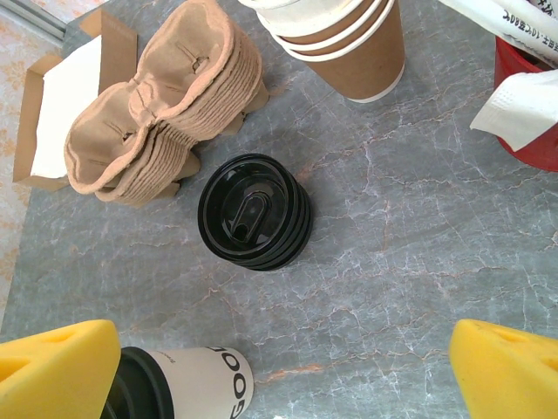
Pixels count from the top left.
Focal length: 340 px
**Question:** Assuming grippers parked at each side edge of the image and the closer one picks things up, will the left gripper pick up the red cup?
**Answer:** no

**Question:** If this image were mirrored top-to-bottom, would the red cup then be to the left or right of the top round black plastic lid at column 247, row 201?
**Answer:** right

